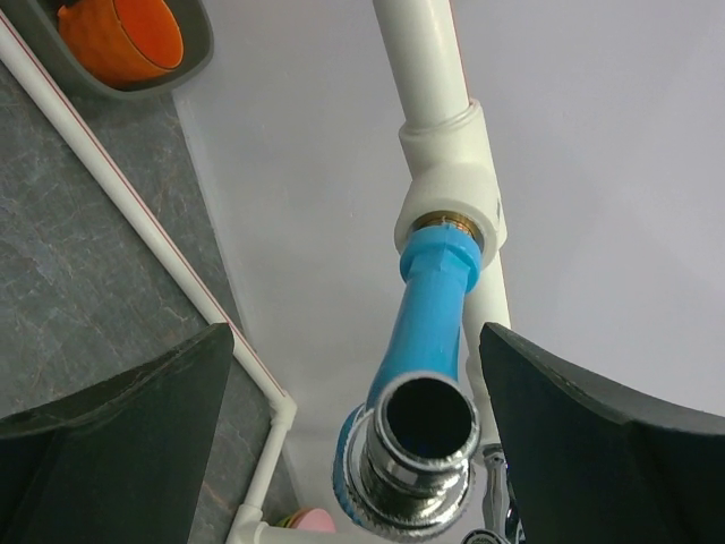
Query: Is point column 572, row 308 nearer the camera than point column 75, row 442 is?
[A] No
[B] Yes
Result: [A] No
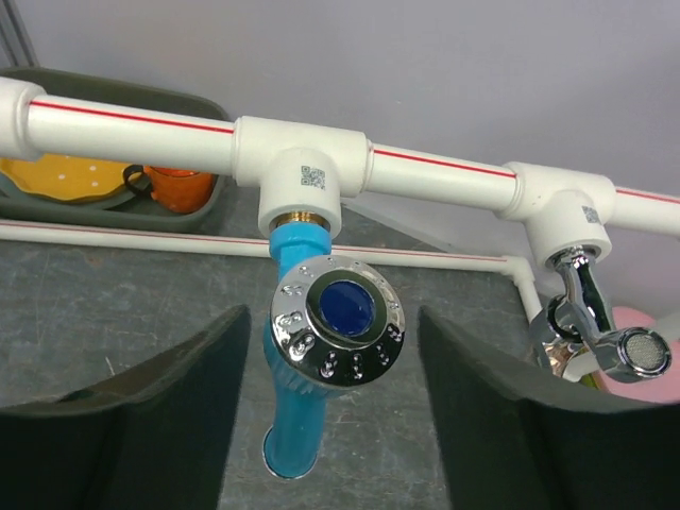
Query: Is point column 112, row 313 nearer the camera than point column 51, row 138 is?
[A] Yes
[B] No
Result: [B] No
